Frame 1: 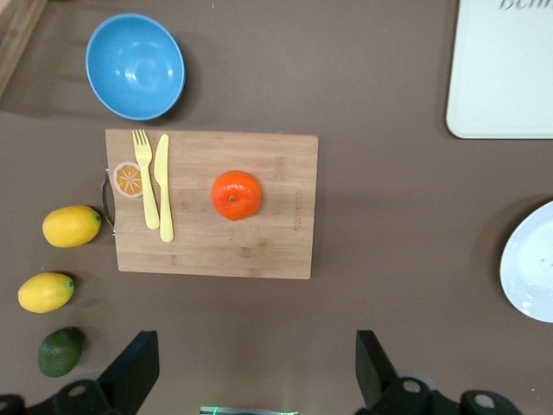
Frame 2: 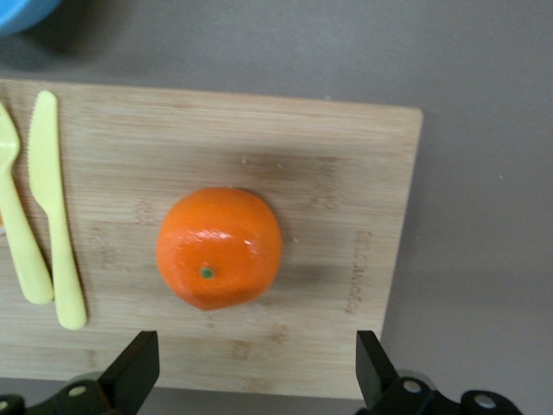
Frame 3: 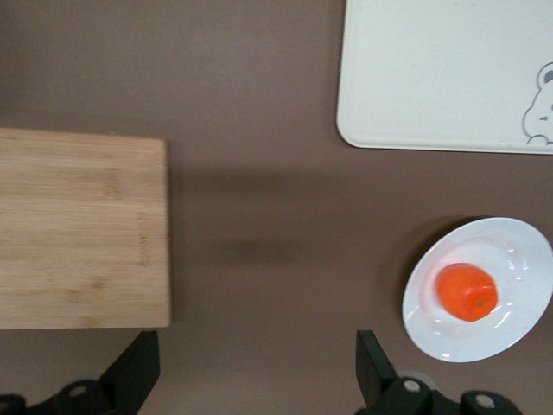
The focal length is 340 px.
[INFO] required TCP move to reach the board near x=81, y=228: left 22 cm, up 2 cm, forward 22 cm
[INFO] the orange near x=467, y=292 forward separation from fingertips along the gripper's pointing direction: 27 cm
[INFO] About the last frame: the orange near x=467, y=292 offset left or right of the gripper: right 26 cm
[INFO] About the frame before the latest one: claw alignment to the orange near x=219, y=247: left 2 cm, up 4 cm
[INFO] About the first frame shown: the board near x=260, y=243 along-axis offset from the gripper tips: 39 cm
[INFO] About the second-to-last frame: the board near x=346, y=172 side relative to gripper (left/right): right
